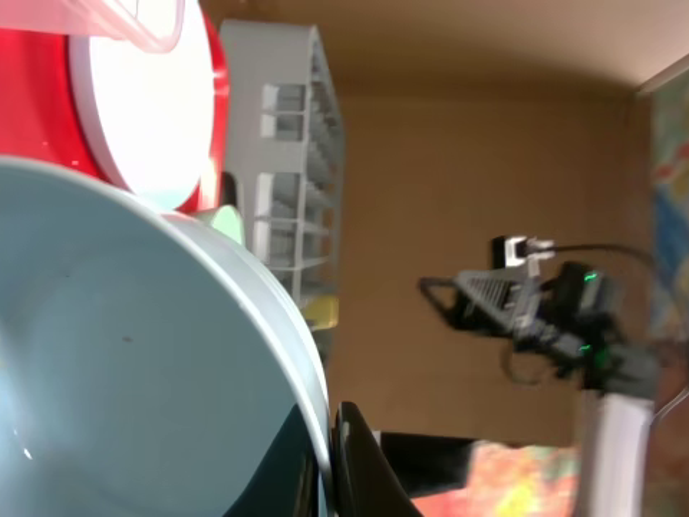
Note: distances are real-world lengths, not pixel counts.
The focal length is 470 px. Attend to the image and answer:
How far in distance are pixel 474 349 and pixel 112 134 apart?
0.896m

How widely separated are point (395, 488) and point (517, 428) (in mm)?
1091

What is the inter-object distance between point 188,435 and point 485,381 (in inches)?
39.27

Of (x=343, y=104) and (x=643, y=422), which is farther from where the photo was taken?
(x=343, y=104)

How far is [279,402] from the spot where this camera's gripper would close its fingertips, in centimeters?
2.1

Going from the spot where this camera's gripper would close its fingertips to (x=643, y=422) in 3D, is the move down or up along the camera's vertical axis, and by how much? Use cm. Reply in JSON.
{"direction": "down", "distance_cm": 15.3}

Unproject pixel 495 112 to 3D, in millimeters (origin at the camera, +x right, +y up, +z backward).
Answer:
(336, 323, -1043)

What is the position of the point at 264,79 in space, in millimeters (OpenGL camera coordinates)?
(-85, 190, -492)

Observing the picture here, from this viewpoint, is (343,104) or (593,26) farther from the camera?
(343,104)

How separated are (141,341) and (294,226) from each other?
391 millimetres

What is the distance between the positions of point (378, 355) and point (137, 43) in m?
0.934

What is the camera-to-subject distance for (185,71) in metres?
0.394

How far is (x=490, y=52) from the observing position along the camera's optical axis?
0.885m

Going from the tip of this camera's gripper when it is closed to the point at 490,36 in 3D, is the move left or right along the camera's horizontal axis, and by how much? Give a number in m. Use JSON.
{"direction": "right", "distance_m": 0.262}

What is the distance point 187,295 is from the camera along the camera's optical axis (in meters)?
0.111

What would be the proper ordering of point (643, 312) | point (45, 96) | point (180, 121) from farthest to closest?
point (643, 312) > point (180, 121) > point (45, 96)

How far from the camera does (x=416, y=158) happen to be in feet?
3.415

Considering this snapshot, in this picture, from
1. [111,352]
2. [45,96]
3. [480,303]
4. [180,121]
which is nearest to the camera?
[111,352]

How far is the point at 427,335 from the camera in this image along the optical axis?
1.031m

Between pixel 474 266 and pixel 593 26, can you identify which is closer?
pixel 593 26

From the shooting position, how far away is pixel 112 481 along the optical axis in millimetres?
124

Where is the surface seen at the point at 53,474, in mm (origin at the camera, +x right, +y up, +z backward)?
(-78, -58, -121)

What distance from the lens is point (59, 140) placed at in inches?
9.98

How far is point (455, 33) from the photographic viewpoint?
824 mm

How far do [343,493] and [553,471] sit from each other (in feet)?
8.791

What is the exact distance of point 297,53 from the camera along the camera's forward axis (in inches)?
19.35

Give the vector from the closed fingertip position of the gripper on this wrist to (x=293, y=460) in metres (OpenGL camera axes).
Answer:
(-0.003, 0.005, 0.028)
